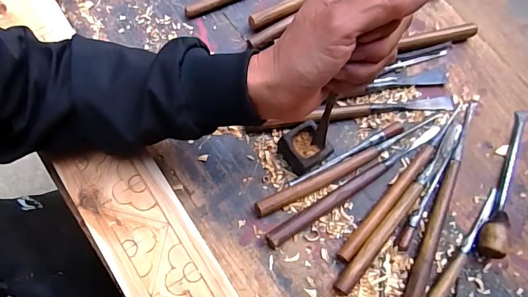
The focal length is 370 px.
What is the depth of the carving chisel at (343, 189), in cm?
42.5
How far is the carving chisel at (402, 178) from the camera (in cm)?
42.5
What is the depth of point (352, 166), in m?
0.421
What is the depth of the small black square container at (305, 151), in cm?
43.1
